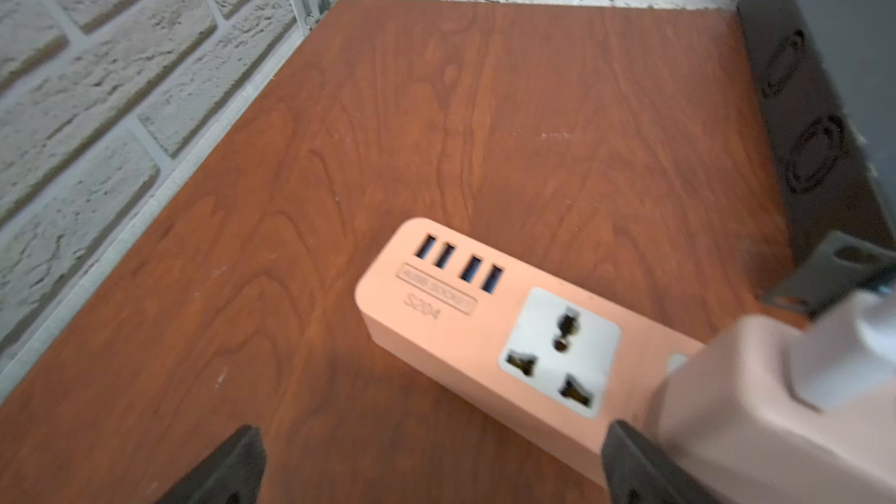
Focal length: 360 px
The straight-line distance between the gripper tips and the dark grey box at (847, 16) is 30.9 centimeters.
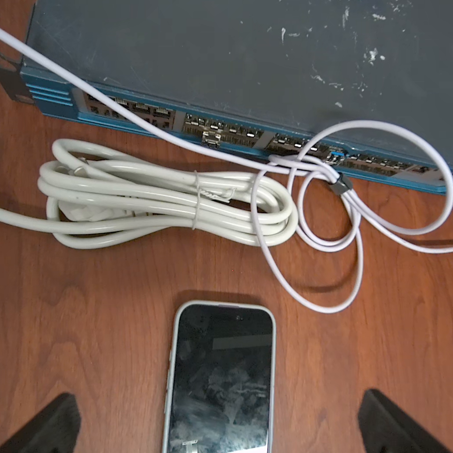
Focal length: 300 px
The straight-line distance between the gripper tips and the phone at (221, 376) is 11.6 centimeters.
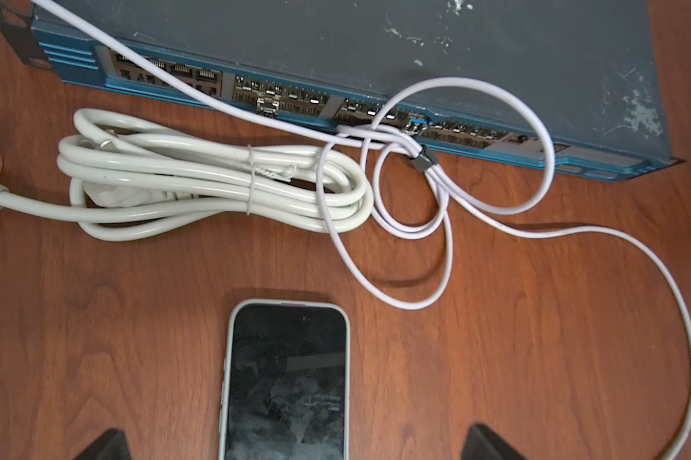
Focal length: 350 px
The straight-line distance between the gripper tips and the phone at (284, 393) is 11.3 centimeters.
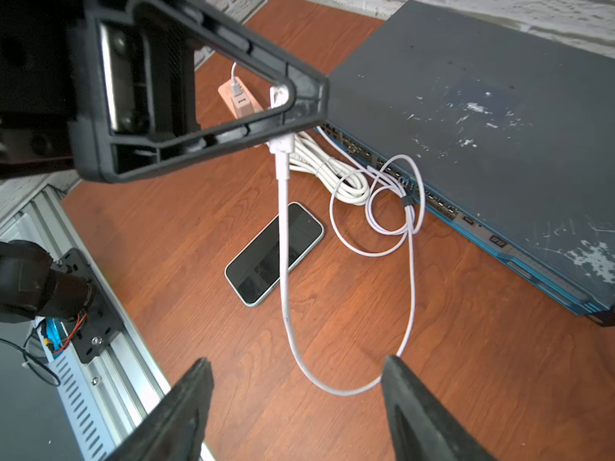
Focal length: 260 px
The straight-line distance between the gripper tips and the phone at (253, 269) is 28.3 centimeters.
